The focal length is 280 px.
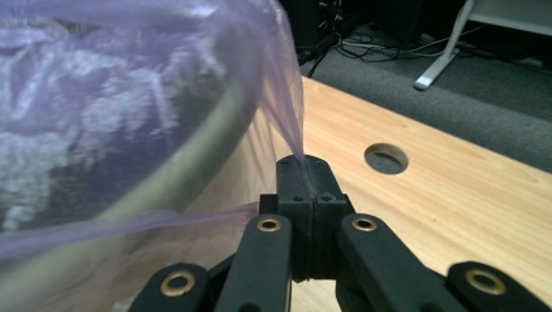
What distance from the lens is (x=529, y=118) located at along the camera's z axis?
1.298 meters

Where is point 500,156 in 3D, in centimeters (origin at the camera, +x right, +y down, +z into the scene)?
(26.0, 0.1, 32.4)

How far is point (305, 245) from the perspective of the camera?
8.0 centimetres

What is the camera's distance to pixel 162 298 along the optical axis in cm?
5.1

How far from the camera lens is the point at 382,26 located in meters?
1.683

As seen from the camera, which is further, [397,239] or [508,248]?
[508,248]

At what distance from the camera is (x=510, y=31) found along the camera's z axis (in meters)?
1.548

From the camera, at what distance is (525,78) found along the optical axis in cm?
150.5

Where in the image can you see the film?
(129,117)

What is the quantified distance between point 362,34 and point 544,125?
1112 millimetres

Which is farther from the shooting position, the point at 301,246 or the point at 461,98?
the point at 461,98

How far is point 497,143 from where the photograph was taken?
1207 mm

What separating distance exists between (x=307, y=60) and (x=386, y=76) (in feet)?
1.490

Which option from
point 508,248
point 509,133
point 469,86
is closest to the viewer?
point 508,248

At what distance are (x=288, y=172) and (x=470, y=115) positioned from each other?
154.7 cm

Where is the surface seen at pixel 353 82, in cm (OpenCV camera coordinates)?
(42.8, -40.4, 155.2)

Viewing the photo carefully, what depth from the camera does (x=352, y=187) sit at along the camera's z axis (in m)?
0.302

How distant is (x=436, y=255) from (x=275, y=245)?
0.805 ft
